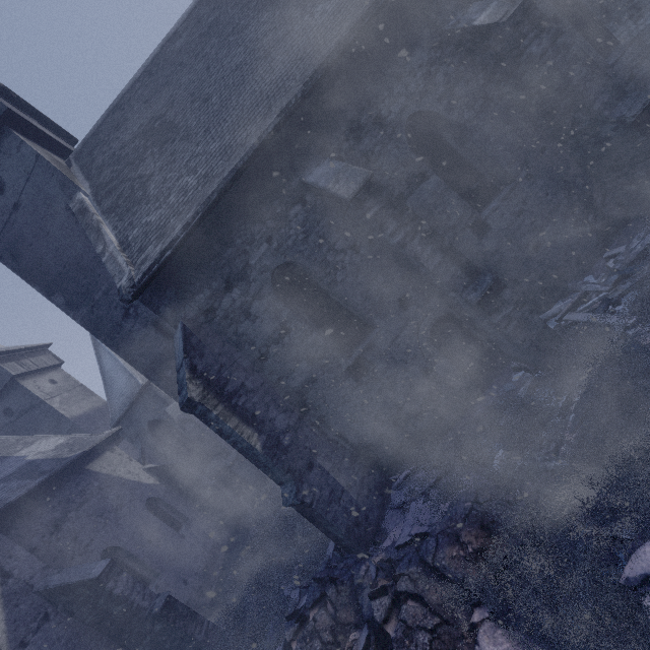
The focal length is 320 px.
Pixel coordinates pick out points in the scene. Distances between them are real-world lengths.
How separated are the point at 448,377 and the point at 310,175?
5.35 metres

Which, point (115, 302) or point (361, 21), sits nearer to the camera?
point (361, 21)

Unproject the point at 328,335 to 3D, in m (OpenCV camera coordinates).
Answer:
(0.08, 0.25, 7.54)

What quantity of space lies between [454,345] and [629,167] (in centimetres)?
488

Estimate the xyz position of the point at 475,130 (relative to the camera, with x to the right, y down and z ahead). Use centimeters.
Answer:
(327, -422, 705)

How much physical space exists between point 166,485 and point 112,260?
12.1 metres

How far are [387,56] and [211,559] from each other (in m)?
17.8

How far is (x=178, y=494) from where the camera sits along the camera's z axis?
15047 mm

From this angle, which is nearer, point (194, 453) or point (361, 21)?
point (361, 21)

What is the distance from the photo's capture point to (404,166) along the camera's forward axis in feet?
23.1

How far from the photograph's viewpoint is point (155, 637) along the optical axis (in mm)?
8773

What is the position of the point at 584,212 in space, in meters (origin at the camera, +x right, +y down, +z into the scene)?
(5.84, -2.52, 7.31)

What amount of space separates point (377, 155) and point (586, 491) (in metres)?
6.74

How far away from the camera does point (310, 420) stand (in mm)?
7246

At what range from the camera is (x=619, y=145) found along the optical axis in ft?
20.7

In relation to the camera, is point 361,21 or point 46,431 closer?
point 361,21

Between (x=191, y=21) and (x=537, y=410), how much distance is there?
45.9 feet

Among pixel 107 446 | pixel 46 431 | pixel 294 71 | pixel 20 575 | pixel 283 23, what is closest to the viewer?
pixel 294 71

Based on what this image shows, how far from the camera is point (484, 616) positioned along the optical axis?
393 cm

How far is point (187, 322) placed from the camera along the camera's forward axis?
22.4 ft

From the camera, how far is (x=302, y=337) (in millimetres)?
7180

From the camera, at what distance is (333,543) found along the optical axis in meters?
7.28

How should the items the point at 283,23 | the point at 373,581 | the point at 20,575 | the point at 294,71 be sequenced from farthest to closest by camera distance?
the point at 20,575
the point at 283,23
the point at 294,71
the point at 373,581
